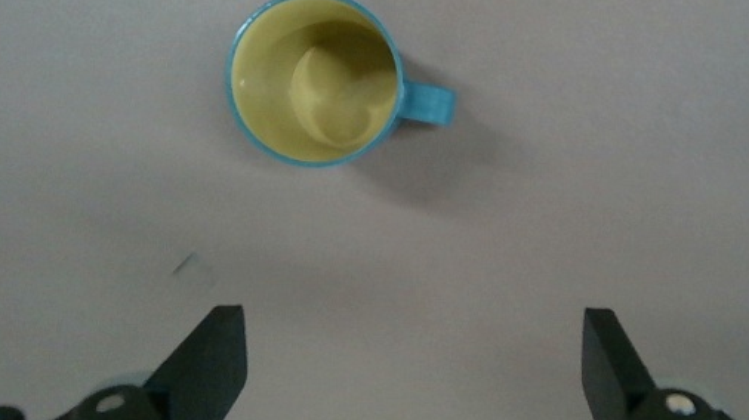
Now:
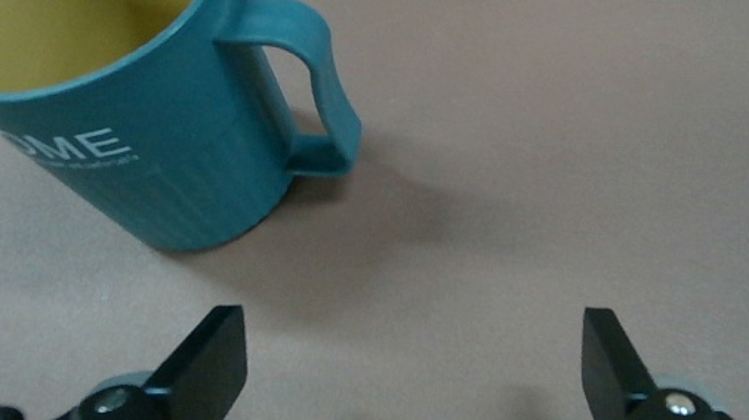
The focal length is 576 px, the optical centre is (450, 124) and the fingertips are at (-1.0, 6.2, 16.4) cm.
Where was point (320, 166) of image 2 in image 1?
[422, 119]
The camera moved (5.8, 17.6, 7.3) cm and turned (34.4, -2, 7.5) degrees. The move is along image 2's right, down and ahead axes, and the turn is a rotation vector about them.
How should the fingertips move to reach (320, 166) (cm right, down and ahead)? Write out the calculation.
Same point in image 1: (422, 119)
Lens distortion: small
Without the rotation = (422, 119) rotated by (-34.4, 2, -7.5) degrees = (465, 513)
Parallax in y = 513 - 166 = 347 px
Pixels from centre = 513 - 124 = 389 px
Depth = (focal length · move down - pixels from centre · move ahead) / parallax = (576 · 17.6 - 389 · 7.3) / 347 = (10137.6 - 2839.7) / 347 = 7297.9 / 347 = 21.0 cm
Right of the camera = (x - centre x) · depth / focal length = (320 - 450) · 21.0 / 576 = -4.7 cm
Down from the camera = (y - centre y) · depth / focal length = (166 - 124) · 21.0 / 576 = 1.5 cm
Offset = (right, down, depth) - fingertips = (-4.7, 1.5, 21.0) - (-1.0, 6.2, 16.4) = (-3.7, -4.7, 4.6) cm
If I closed now, would that point be between the fingertips? no
